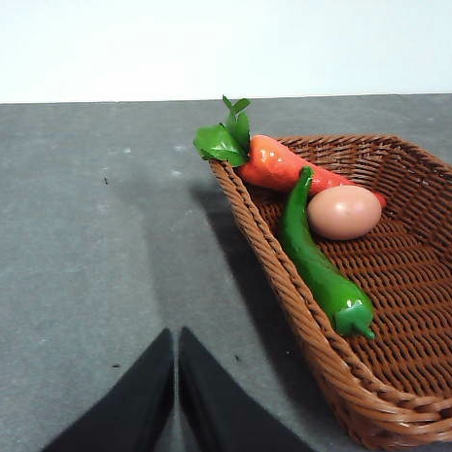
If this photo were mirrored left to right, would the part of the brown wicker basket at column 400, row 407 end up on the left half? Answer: yes
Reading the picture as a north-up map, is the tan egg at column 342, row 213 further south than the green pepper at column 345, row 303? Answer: no
